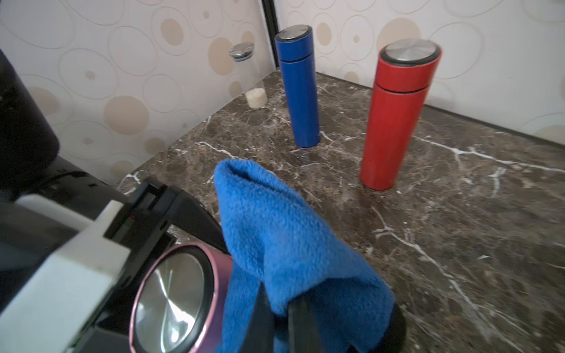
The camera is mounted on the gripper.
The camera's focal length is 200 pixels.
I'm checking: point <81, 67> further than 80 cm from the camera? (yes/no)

no

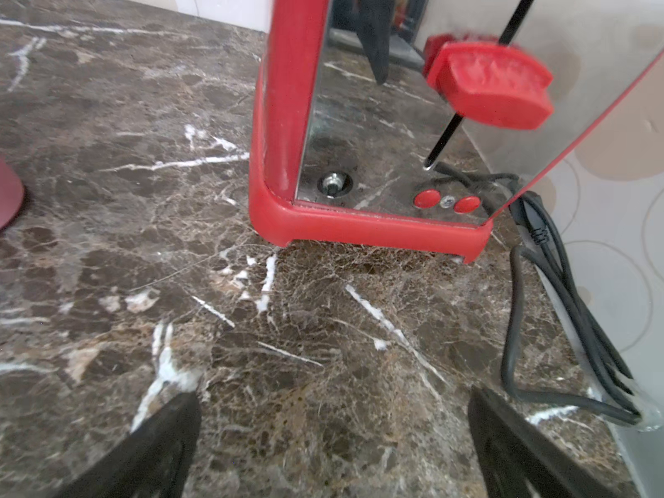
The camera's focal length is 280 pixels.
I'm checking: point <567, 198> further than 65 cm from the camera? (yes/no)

no

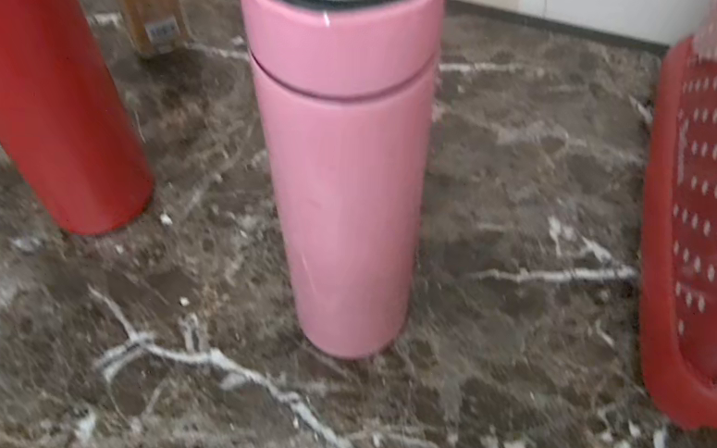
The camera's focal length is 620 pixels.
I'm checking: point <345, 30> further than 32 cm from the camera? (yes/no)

no

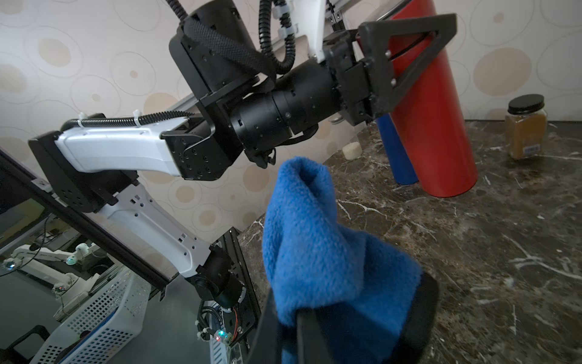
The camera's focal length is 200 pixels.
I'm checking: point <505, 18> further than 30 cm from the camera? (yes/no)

yes

